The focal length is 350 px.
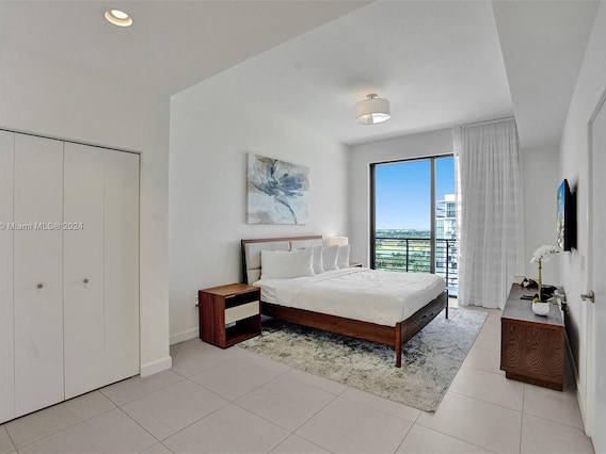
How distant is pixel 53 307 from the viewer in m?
2.34

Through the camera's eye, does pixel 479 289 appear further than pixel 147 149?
Yes

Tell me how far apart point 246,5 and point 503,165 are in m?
4.56

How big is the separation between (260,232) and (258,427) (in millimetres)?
2791

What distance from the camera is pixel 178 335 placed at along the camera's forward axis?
3.57m

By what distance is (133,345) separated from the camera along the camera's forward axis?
2.78 meters

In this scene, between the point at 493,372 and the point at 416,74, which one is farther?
the point at 416,74

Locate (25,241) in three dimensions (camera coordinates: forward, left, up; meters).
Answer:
(2.21, 1.85, -0.09)

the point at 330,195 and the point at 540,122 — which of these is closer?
the point at 540,122

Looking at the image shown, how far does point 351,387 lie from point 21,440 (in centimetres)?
214

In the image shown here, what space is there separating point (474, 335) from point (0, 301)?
4.27m

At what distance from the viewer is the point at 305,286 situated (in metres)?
3.75

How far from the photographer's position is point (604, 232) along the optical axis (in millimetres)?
1739

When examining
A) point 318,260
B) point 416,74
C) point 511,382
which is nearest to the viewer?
point 511,382

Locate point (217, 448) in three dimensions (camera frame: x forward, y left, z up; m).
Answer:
(1.92, 0.49, -1.25)

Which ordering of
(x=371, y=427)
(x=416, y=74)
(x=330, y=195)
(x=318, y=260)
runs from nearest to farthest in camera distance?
(x=371, y=427), (x=416, y=74), (x=318, y=260), (x=330, y=195)

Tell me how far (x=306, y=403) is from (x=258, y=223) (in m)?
2.58

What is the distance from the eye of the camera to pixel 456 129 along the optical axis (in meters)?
5.38

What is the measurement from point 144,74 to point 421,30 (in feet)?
7.07

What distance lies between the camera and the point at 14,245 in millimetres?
2162

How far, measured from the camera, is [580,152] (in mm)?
2542

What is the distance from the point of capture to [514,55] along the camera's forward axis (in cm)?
227

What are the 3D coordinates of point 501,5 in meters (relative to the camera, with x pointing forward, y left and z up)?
(1.77, -0.99, 1.11)
